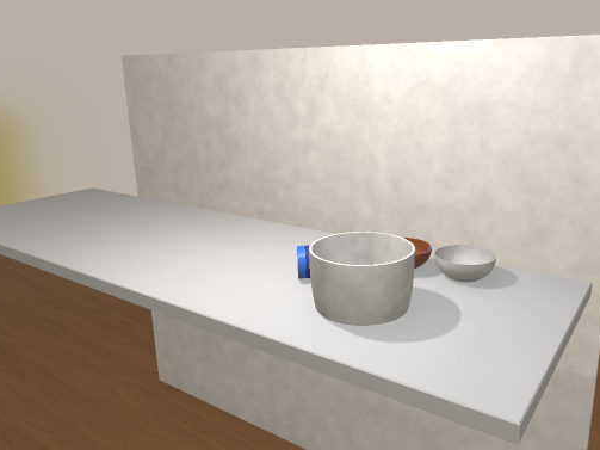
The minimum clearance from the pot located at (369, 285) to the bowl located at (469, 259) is 94 millimetres.
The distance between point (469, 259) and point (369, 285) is 348 millimetres.
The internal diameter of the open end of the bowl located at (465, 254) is 118 millimetres.
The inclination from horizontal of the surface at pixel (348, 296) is 86 deg.
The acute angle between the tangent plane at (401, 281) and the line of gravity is 2 deg.
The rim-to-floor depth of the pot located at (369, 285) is 104 millimetres.
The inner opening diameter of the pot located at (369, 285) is 174 millimetres.
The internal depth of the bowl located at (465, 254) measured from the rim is 40 millimetres.
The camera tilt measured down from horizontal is 16 deg.
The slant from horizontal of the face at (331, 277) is 89 deg.
